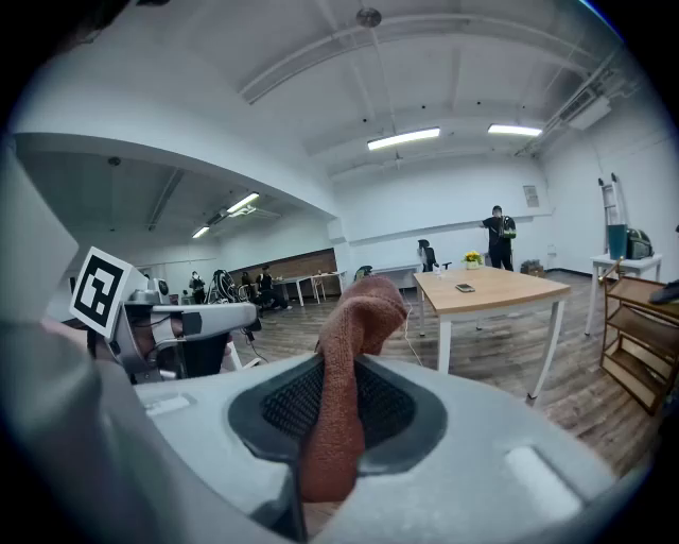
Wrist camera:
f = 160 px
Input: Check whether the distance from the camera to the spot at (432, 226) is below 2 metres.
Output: No.
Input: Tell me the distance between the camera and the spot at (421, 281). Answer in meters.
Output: 1.29 metres.
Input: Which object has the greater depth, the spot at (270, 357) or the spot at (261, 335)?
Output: The spot at (261, 335).
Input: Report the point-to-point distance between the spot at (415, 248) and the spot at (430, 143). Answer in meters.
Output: 2.34 metres.
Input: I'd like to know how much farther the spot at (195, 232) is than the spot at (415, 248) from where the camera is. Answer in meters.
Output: 0.67 metres.
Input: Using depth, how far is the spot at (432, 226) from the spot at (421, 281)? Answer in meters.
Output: 2.65 metres.
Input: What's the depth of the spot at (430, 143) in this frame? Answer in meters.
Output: 2.56 metres.
